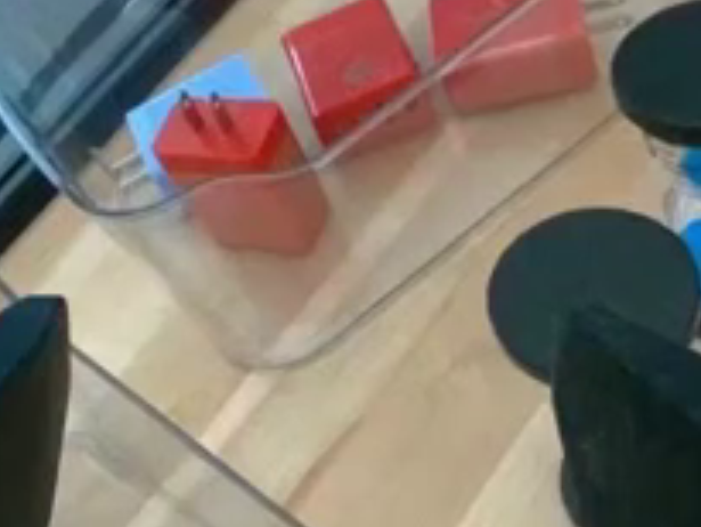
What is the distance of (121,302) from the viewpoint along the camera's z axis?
0.438 m

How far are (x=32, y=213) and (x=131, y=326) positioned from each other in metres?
0.091

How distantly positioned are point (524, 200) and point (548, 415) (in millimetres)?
86

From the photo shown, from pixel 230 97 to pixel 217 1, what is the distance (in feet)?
0.453

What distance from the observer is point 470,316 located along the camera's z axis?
0.386 metres

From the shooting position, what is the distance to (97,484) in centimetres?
39.1

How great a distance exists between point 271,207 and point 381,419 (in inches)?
3.07

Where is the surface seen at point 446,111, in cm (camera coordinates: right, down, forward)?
(3.6, -6.0, 43.5)

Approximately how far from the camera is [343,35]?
17.49 inches

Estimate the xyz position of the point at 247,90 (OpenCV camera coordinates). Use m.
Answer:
(-0.042, -0.070, 0.441)

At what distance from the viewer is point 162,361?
1.362ft

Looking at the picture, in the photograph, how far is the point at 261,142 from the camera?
1.267ft

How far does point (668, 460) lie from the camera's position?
8.9cm

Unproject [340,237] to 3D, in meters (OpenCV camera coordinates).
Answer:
(-0.005, -0.010, 0.402)

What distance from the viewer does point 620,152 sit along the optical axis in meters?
0.407

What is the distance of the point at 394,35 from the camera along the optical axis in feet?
1.429
